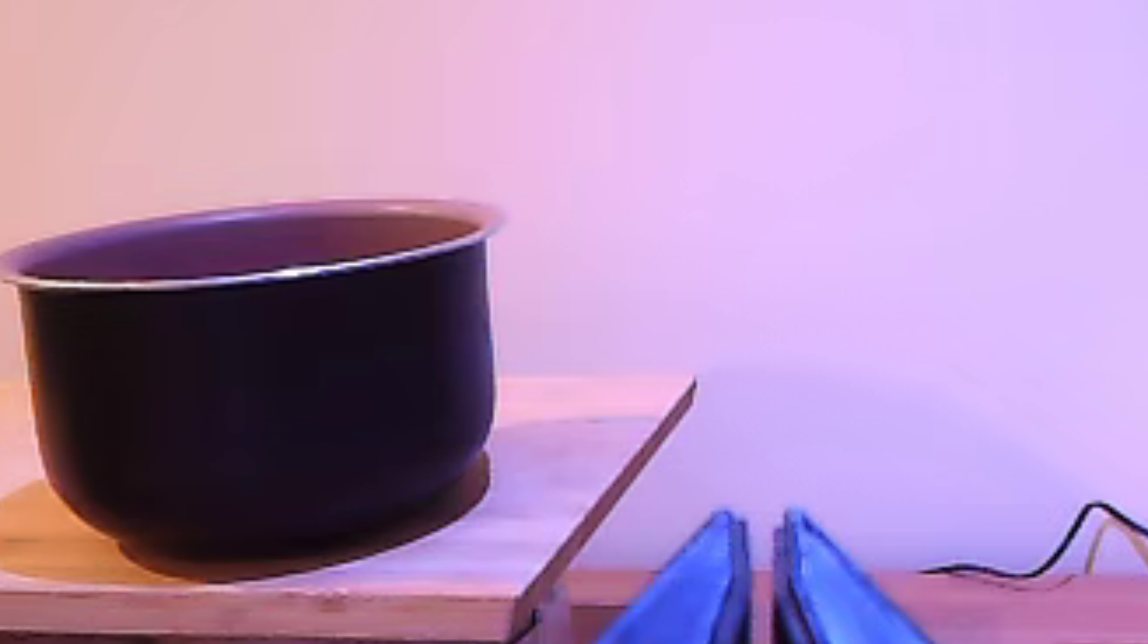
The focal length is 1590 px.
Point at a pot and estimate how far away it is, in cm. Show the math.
Location: (264, 379)
Opposite edges: (33, 400), (490, 362)
Size in the image = √((490 - 33)² + (400 - 362)²) = 459 px
Actual size ≈ 16.0 cm
Distance = focal length × actual size / size in the image = 1590 × 16.0 / 459 = 55.4 cm
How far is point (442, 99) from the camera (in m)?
0.890
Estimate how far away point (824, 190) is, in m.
0.873
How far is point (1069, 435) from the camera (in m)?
0.882
